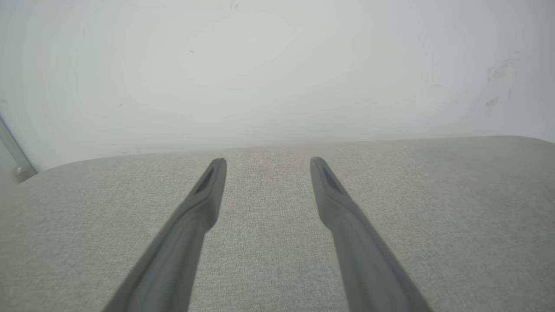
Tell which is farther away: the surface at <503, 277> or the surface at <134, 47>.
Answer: The surface at <134, 47>
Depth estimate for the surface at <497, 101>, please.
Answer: 612 mm
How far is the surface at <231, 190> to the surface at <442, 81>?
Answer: 641 mm
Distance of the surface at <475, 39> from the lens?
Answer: 523 mm
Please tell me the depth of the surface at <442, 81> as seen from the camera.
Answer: 573 mm
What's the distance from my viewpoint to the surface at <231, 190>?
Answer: 291 mm
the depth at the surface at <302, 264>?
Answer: 195 mm
